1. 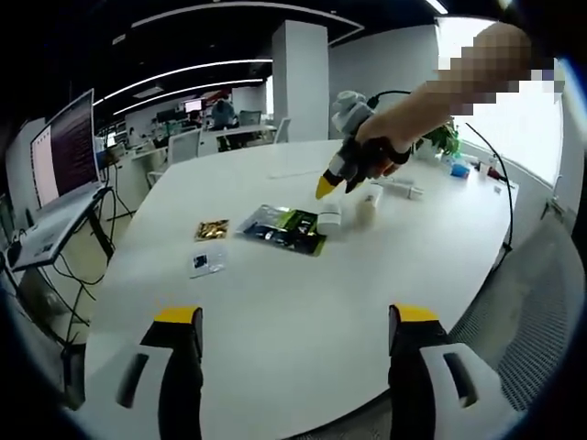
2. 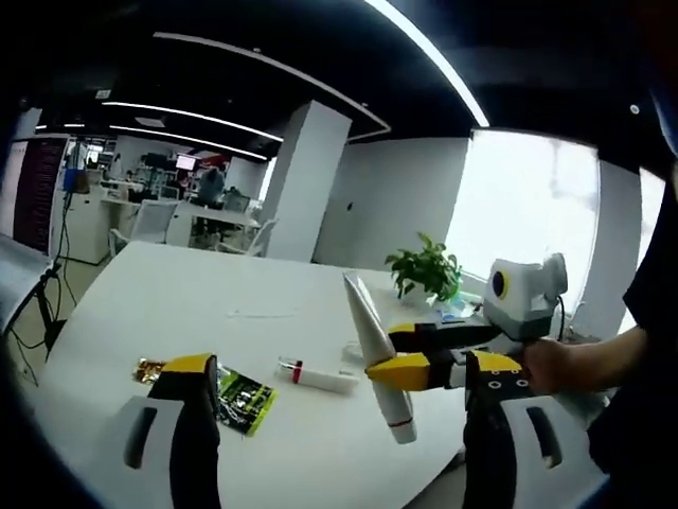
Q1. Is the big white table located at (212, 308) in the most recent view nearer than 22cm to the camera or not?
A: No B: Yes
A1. A

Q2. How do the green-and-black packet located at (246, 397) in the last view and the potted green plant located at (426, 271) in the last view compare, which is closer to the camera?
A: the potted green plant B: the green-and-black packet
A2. B

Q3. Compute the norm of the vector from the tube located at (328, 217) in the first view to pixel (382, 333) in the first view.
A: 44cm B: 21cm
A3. B

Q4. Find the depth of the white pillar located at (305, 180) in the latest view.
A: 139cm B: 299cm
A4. B

